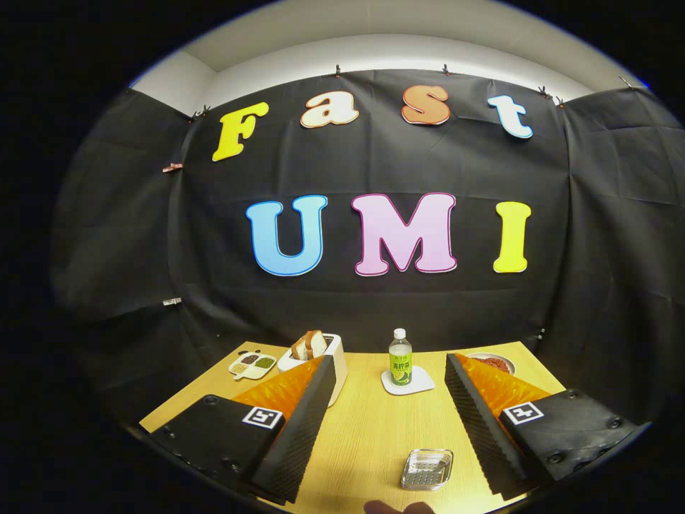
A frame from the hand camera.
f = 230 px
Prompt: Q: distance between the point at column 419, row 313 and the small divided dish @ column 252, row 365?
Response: Approx. 650 millimeters

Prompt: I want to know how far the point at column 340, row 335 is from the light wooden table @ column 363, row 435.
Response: Approx. 503 millimeters

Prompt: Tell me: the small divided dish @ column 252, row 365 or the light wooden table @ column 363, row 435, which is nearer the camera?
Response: The light wooden table

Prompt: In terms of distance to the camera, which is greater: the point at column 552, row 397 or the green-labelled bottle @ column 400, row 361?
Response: The green-labelled bottle @ column 400, row 361

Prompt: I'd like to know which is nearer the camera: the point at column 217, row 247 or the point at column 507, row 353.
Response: The point at column 507, row 353

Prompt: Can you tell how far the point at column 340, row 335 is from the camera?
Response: Approx. 861 millimeters

